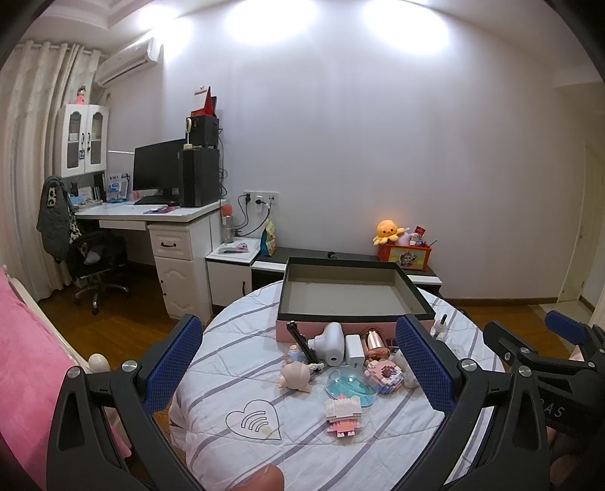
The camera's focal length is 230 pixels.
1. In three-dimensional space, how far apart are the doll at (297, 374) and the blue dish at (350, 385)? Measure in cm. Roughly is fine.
8 cm
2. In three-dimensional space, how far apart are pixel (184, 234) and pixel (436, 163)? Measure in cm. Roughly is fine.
168 cm
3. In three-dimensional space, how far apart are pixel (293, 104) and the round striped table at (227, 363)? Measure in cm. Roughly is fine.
155 cm
